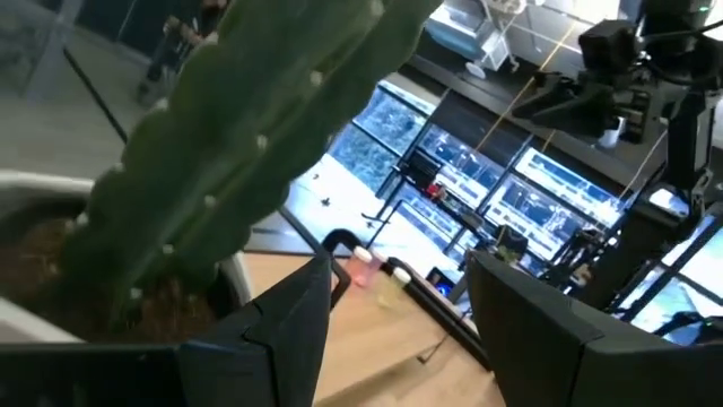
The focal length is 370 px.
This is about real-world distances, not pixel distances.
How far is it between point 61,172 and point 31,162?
0.405 feet

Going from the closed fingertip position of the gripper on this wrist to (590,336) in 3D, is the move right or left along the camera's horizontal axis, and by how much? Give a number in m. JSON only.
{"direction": "right", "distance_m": 0.026}

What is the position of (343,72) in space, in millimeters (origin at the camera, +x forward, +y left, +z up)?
(147, 9, 54)

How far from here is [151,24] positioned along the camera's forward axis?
304.8cm

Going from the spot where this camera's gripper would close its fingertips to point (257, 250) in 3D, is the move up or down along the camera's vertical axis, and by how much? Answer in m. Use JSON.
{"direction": "down", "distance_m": 0.037}

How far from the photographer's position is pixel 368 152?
472.4 cm

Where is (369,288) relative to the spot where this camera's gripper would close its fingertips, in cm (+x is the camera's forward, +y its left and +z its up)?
(46.6, 0.3, -10.9)

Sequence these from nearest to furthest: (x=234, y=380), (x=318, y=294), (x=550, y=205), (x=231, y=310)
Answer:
(x=234, y=380) → (x=318, y=294) → (x=231, y=310) → (x=550, y=205)

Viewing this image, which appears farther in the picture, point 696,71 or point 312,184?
point 312,184

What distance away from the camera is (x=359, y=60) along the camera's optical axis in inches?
5.80

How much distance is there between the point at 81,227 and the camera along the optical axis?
0.471ft

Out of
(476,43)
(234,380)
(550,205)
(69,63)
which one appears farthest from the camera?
(476,43)

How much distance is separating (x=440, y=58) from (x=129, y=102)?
3.46 meters

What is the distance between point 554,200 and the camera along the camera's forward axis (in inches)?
157.48

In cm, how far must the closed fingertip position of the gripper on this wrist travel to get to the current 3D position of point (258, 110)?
7.7

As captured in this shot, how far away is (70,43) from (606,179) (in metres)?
5.20

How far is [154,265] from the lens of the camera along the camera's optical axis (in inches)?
5.77

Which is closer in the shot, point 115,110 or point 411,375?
point 411,375

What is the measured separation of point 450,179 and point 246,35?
4383 mm

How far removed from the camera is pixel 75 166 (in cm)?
198.5

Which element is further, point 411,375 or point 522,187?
point 522,187

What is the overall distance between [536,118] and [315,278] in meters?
0.40

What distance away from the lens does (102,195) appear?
140mm

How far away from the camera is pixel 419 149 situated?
4.53 meters

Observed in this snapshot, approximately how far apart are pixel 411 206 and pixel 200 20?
9.444 ft

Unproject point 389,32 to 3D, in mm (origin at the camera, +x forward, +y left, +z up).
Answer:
(146, -10, 70)

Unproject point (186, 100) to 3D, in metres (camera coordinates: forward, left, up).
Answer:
(0.134, 0.066, 0.039)
